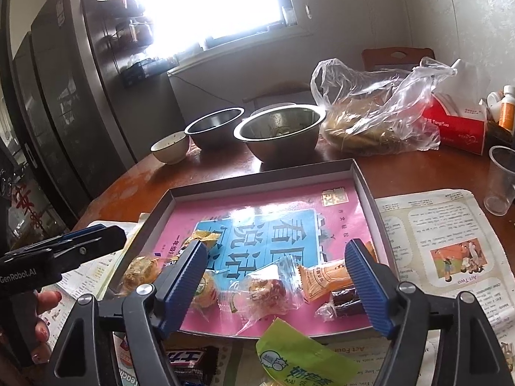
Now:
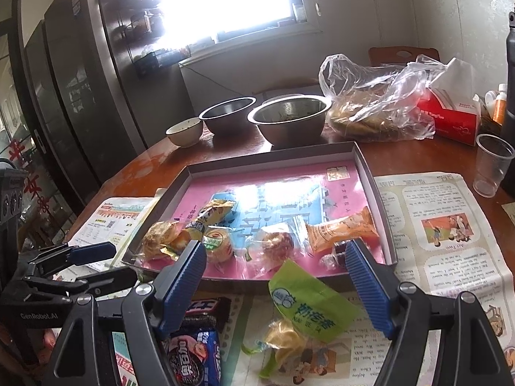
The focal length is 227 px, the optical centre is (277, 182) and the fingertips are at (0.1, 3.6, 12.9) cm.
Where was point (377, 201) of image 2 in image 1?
[380, 229]
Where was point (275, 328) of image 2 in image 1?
out of view
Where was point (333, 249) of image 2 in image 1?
[331, 297]
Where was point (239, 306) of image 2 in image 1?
[228, 355]
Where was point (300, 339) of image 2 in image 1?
out of view
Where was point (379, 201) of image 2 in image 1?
[382, 229]
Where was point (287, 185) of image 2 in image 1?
[279, 212]
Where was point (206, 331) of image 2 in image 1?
out of view
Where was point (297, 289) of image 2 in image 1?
[289, 351]
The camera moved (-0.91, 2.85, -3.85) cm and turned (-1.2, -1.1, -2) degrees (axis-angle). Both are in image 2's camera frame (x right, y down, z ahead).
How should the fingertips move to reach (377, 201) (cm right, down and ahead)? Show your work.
In image 1: (380, 229)
Lens distortion: too large to triangulate
Estimated depth ≈ 23.3 cm
Right of the camera ≈ 11.1 cm
Down from the camera ≈ 2.2 cm
From the fingertips = (right, down, depth) − fingertips = (11.1, 2.2, 23.3) − (0.1, 3.6, 12.9) = (11.0, -1.4, 10.4) cm
Is that point where the fingertips would close? no
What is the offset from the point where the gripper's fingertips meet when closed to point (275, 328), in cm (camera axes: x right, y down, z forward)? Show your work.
In image 1: out of view, so can't triangulate
Estimated depth ≈ 14.9 cm
Right of the camera ≈ -0.2 cm
Down from the camera ≈ 11.3 cm
From the fingertips = (right, down, depth) − fingertips = (-0.2, 11.3, 14.9) − (0.1, 3.6, 12.9) = (-0.3, 7.7, 2.0) cm
Is that point where the fingertips would close? no
